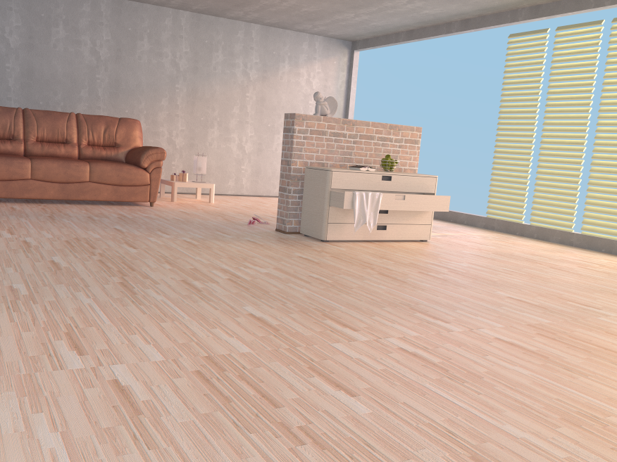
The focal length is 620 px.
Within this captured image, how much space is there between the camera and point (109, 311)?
2.65 metres

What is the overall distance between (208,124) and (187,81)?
0.65 m

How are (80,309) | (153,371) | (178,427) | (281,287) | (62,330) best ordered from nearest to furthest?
1. (178,427)
2. (153,371)
3. (62,330)
4. (80,309)
5. (281,287)

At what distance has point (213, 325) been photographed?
8.44ft

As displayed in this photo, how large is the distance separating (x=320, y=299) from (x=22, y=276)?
1520mm

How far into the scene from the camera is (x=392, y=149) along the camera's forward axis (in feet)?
19.6

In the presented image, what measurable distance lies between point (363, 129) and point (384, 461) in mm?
4504

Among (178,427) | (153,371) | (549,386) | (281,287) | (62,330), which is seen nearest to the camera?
(178,427)

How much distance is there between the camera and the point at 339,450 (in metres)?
1.58

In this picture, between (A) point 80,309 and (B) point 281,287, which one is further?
(B) point 281,287

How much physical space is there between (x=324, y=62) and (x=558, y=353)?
7708 mm

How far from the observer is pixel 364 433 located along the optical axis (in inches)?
66.5

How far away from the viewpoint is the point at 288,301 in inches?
122

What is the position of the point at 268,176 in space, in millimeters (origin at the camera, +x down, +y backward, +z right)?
(-827, -9421, -611)

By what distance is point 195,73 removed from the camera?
28.3ft

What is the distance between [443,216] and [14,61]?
5.60 metres

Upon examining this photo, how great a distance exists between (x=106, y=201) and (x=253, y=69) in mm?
3220

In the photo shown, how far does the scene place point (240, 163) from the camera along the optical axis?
30.1 feet

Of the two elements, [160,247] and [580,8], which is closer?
[160,247]

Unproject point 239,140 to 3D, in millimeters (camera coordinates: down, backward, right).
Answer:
(-1311, -9101, -1010)

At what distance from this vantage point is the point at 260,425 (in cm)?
169

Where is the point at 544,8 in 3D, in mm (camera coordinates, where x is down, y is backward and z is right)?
(-2348, -6688, 2486)
